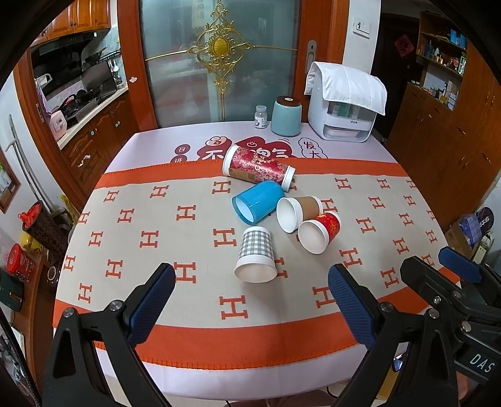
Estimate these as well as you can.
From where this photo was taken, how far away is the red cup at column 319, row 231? 13.9 inches
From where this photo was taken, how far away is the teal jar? 24.3 inches
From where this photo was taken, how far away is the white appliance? 20.3 inches
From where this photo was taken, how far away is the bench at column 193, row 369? 9.3 inches
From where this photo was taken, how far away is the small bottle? 26.9 inches
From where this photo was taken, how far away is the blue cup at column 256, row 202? 15.6 inches
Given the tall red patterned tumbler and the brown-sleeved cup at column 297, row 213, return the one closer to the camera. the brown-sleeved cup
